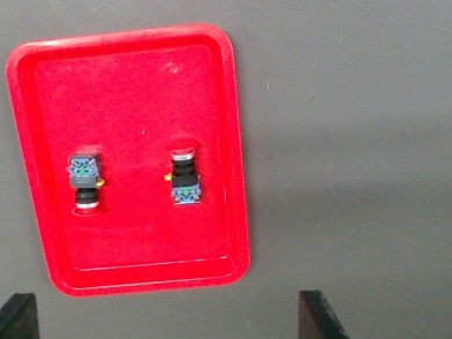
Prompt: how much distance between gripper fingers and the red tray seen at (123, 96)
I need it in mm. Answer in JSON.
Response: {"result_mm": 417}

